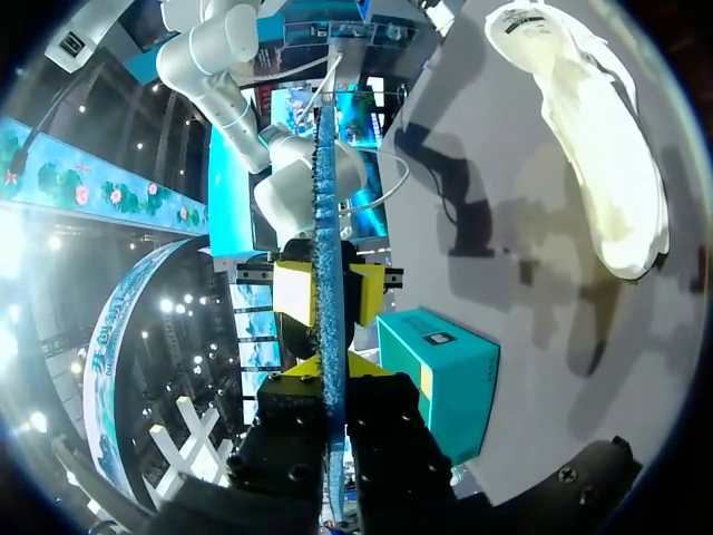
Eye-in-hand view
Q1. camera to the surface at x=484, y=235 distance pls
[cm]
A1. about 36.4 cm

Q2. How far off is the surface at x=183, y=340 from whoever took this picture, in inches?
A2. about 171.6 in

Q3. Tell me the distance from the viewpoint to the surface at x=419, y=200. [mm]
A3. about 609 mm

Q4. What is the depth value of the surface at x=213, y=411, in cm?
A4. about 444.3 cm

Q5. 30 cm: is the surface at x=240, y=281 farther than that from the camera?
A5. no

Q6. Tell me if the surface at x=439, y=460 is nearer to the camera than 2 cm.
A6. no

